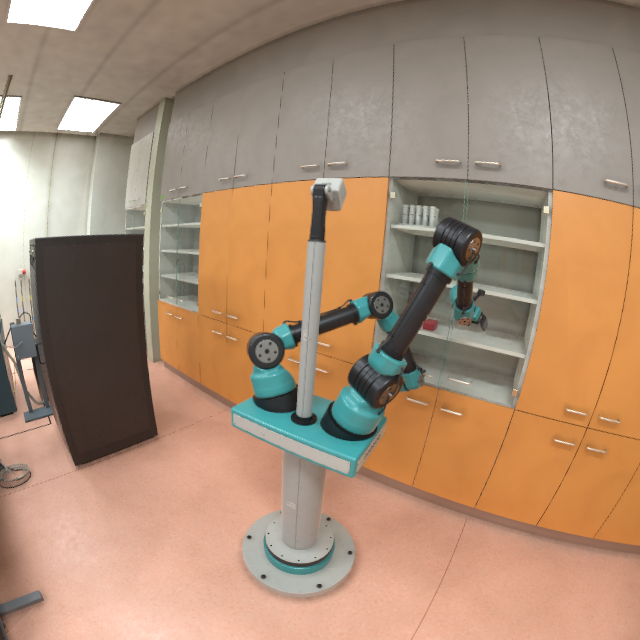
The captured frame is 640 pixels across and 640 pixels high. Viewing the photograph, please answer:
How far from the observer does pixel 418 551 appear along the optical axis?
1.25 metres

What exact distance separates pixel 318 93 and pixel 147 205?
2.26 meters

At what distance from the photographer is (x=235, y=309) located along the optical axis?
225.6 centimetres

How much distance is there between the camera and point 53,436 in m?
1.66

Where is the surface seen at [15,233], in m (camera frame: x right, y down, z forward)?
(-4.100, -1.165, 2.730)

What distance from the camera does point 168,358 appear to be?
3032 millimetres

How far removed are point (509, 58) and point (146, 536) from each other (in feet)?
9.68

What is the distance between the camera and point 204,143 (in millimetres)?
2243

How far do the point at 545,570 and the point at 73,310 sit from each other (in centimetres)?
290.0

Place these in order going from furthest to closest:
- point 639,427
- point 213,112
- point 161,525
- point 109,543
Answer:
point 213,112
point 161,525
point 109,543
point 639,427

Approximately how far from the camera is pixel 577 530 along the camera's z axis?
1043 millimetres

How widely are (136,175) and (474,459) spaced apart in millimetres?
4143

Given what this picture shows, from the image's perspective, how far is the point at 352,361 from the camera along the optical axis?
1746mm

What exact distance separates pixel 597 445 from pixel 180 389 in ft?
10.40

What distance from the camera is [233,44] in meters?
1.73

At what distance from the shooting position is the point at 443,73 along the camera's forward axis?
3.811 ft

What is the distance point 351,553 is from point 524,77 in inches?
94.08

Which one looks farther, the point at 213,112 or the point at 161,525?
the point at 213,112

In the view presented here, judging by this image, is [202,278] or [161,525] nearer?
[161,525]

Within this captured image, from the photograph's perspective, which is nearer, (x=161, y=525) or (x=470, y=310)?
(x=470, y=310)

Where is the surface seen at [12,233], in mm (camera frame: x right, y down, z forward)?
(-4127, -1161, 2691)

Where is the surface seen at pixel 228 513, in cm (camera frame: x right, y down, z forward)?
(-49.5, 104.7, 144.1)

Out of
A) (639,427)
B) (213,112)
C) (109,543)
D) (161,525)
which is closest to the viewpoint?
(639,427)
